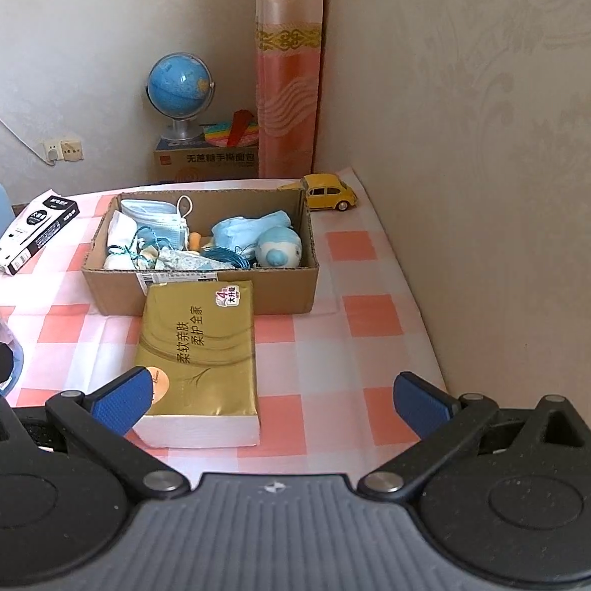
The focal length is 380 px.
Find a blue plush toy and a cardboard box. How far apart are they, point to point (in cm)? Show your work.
Blue plush toy: at (280, 251), depth ~ 35.2 cm
Cardboard box: at (279, 292), depth ~ 35.2 cm
Difference across the image ~ 3.9 cm
Depth difference = 35.2 - 35.2 = 0.0 cm
Distance = sqrt(difference across the image**2 + depth difference**2) = sqrt(3.9**2 + 0.0**2) = 3.9 cm
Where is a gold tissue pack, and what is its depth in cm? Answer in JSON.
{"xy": [201, 358], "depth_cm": 26.9}
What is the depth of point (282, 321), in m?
0.372
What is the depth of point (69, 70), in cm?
101.2
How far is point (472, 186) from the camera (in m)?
0.278
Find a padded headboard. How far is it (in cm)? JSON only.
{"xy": [538, 192], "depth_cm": 19.7}
